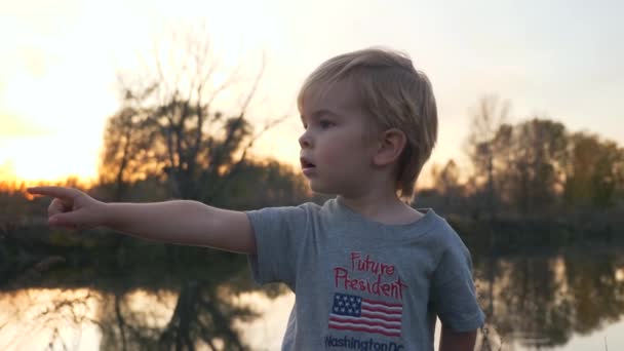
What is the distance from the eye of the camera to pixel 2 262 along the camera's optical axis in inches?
422

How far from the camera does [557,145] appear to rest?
136 ft

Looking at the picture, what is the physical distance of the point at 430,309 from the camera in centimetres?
182

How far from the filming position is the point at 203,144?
2267cm

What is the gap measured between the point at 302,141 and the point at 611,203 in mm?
41630

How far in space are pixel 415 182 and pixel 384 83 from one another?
286mm

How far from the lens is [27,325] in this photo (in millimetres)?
5785

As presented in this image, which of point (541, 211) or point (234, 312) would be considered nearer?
point (234, 312)

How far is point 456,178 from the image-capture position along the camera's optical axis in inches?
1335

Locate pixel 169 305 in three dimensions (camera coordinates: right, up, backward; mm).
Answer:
(-1926, -1759, -9945)

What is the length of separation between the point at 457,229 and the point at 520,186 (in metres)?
15.1

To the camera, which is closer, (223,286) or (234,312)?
(234,312)

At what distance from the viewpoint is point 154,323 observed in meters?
8.52

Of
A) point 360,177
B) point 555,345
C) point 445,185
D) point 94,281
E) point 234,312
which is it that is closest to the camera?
point 360,177

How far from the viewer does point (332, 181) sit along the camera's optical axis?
5.70ft

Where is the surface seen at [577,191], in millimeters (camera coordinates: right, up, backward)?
(14626, -877, -40469)

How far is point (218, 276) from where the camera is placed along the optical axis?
545 inches

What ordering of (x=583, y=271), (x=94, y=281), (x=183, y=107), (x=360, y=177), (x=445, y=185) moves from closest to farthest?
(x=360, y=177) < (x=94, y=281) < (x=583, y=271) < (x=183, y=107) < (x=445, y=185)

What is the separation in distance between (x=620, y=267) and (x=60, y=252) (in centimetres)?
1162

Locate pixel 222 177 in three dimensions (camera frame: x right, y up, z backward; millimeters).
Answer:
(-2747, -47, -22453)

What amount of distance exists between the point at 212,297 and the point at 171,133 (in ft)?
39.6

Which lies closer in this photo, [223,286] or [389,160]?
[389,160]

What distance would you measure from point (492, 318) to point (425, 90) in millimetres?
6838
